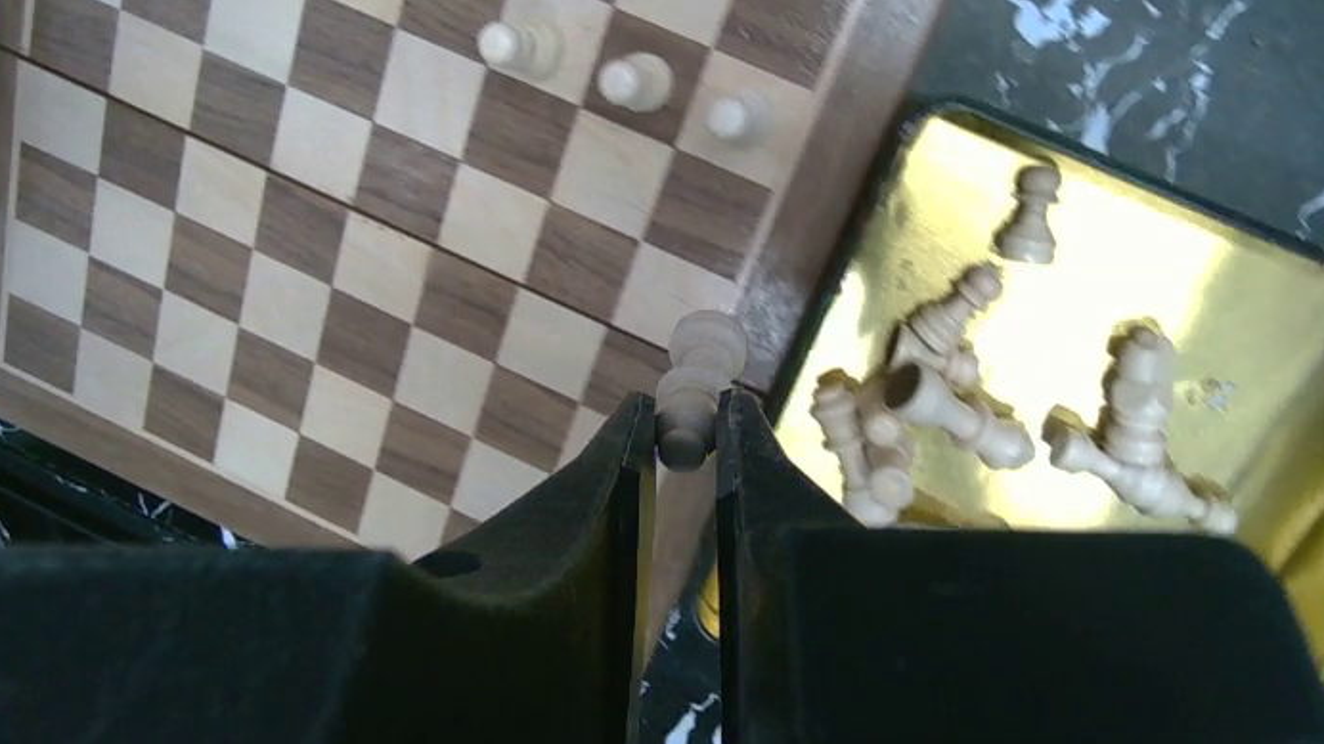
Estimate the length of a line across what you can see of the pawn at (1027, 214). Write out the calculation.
Real size ≈ 2.7 cm
Edge pixels: (1023, 260), (1032, 166)
Size in pixels = √((1032 - 1023)² + (260 - 166)²) = 94 px
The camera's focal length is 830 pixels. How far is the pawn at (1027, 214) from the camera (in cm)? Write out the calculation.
Depth = focal length × real size / size in pixels = 830 × 2.7 / 94 = 23.8 cm
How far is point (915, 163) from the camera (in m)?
0.25
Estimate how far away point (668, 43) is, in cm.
23.2
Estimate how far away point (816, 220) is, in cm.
23.7
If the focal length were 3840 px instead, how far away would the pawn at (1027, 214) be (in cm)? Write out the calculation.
Depth = focal length × real size / size in pixels = 3840 × 2.7 / 94 = 110.3 cm
